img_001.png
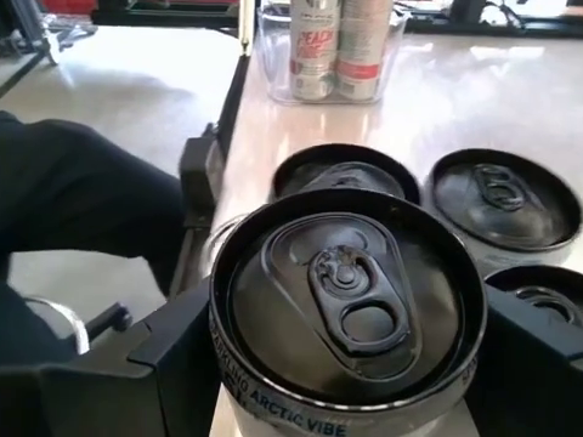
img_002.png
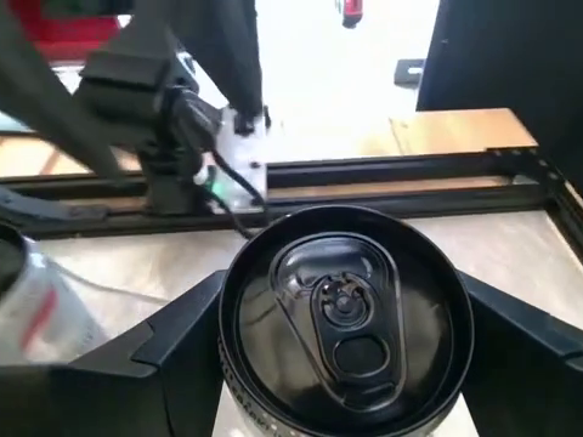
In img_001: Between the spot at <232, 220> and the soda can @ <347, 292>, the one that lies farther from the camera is the spot at <232, 220>.
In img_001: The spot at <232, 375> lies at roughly 7.5 cm from the camera.
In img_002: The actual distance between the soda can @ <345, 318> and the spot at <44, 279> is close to 13.8 cm.
